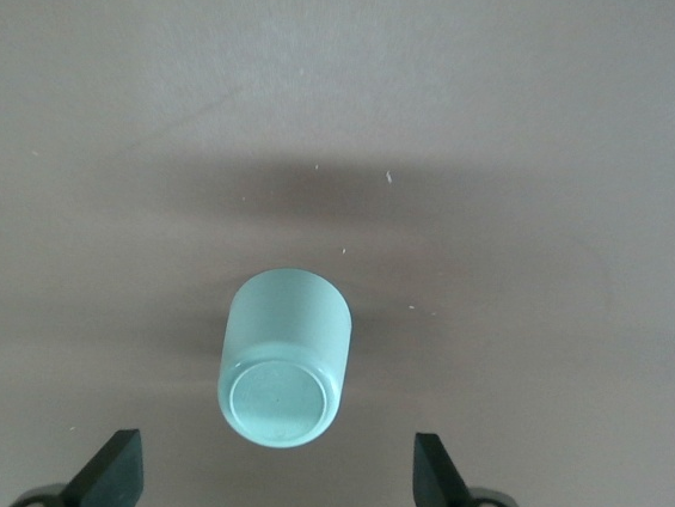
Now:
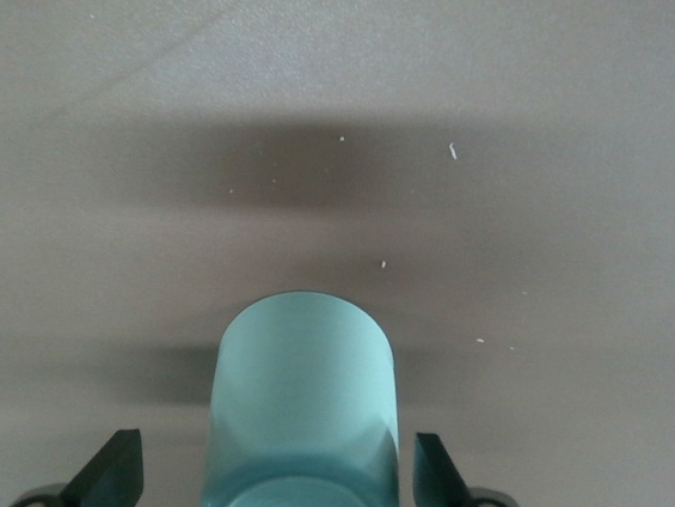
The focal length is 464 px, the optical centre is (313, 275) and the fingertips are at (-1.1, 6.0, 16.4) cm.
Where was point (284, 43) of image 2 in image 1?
[282, 106]
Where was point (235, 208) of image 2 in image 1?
[246, 211]
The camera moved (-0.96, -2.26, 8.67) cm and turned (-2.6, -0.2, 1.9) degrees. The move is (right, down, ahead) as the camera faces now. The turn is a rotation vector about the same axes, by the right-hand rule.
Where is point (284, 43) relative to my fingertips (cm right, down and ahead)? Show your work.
Match in image 1: (282, 106)
Lens distortion: small
With the camera's turn undone = (282, 106) rotated by (2.6, 0.2, -1.9) degrees = (277, 83)
Disparity in y = 83 − 43 = 40 px
Pixels from centre = 83 − 275 = -192 px
Depth = (focal length × move down − pixels from centre × move ahead) ÷ disparity = (464 × (-2.26) − (-192) × 8.67) ÷ 40 = (-1048.64 − (-1664.64)) ÷ 40 = 616 ÷ 40 = 15.4 cm
Right of the camera = (x − centre x) × depth ÷ focal length = (284 − 313) × 15.4 ÷ 464 = -1.0 cm
Down from the camera = (y − centre y) × depth ÷ focal length = (43 − 275) × 15.4 ÷ 464 = -7.7 cm
From the fingertips = (right, down, depth) − fingertips = (-1.0, -7.7, 15.4) − (-1.1, 6.0, 16.4) = (0.1, -13.7, -1.0) cm
If I closed now, would that point be between the fingertips? no
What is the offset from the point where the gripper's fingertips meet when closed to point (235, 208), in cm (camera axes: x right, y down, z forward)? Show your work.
Match in image 1: (246, 211)
Lens distortion: small, but the shift is too small to rely on once the turn is undone
Depth by eye ≈ 17.3 cm
Right of the camera = (x − centre x) × depth ÷ focal length = (235 − 313) × 17.3 ÷ 464 = -2.9 cm
Down from the camera = (y − centre y) × depth ÷ focal length = (208 − 275) × 17.3 ÷ 464 = -2.5 cm
From the fingertips = (right, down, depth) − fingertips = (-2.9, -2.5, 17.3) − (-1.1, 6.0, 16.4) = (-1.8, -8.5, 0.9) cm
If I closed now, would that point be between the fingertips? no
